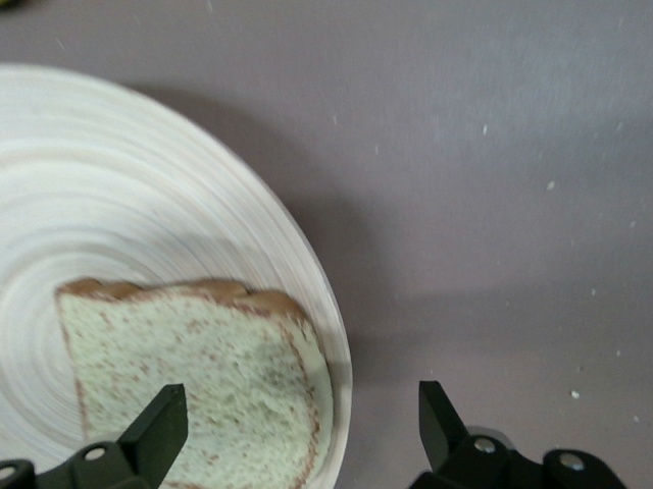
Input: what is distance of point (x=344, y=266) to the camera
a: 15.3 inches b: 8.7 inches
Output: b
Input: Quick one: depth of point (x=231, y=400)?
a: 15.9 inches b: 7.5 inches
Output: b
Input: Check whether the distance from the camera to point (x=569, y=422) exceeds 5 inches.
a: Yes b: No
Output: a
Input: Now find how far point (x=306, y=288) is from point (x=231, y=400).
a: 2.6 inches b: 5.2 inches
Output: a
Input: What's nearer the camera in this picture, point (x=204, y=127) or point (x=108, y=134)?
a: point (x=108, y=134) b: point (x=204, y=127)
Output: a
